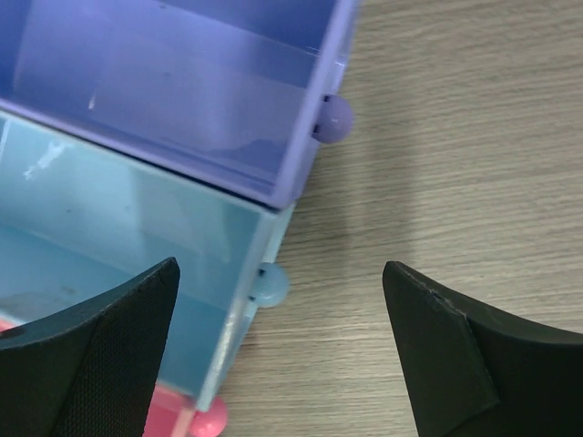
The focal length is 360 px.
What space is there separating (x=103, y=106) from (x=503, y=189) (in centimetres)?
21.2

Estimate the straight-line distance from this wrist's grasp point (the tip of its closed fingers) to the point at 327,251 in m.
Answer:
0.046

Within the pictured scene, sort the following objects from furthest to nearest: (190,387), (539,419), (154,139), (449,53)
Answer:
(154,139), (449,53), (190,387), (539,419)

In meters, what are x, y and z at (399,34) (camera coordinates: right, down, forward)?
(0.052, -0.090, 0.171)

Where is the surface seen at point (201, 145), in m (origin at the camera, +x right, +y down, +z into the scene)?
(-0.048, -0.040, 0.188)

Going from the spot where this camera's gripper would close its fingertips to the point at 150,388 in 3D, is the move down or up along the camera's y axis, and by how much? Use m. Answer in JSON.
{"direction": "down", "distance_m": 0.036}

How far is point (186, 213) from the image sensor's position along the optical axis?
0.636 feet

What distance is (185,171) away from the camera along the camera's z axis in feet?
0.401

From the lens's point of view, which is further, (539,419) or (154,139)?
(154,139)

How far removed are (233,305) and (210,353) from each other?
4.6 centimetres

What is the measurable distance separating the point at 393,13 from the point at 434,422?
17.2 cm

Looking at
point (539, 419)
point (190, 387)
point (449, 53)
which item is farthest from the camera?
point (449, 53)

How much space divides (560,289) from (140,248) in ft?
0.731

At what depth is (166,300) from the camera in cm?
13.2

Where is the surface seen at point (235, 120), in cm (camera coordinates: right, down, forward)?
(-2.9, -5.2, 18.5)

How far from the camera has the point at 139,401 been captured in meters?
0.108

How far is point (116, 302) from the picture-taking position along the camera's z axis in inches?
3.74

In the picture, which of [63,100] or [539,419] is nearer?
[539,419]

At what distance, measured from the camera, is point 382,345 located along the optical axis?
0.194 m

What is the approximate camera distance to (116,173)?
0.195m

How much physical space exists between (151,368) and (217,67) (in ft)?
0.467

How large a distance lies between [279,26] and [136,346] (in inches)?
5.92

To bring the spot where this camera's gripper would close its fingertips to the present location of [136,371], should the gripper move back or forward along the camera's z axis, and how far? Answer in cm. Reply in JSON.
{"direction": "back", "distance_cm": 4.5}

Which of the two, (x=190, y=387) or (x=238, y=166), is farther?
(x=238, y=166)

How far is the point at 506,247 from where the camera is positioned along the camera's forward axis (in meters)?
0.180

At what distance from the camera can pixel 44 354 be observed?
0.213 feet

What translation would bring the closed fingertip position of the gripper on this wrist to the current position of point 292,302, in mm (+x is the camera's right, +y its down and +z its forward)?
(4, 27, 46)
